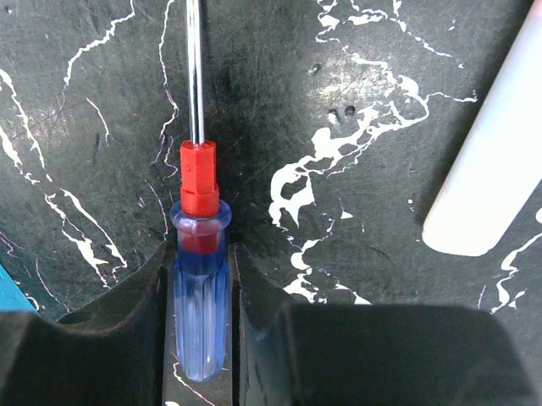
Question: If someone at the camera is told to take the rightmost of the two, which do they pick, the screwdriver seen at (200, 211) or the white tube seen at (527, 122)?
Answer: the white tube

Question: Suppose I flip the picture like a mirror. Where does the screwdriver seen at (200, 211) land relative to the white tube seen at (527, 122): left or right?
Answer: right

